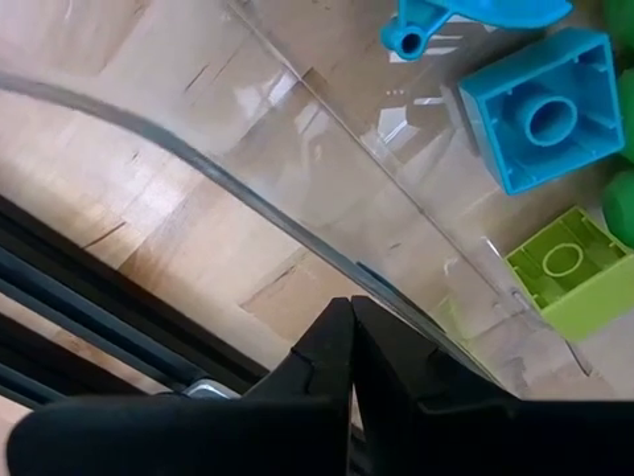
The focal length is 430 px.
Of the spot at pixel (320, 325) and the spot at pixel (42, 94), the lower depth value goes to the spot at pixel (320, 325).
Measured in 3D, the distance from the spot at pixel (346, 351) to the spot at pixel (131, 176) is 10.4 cm.
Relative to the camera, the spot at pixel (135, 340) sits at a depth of 17.9 cm.
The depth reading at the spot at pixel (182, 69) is 12.5 cm.
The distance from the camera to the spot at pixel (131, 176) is 14.2 cm.
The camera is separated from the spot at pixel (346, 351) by 7.3 cm.
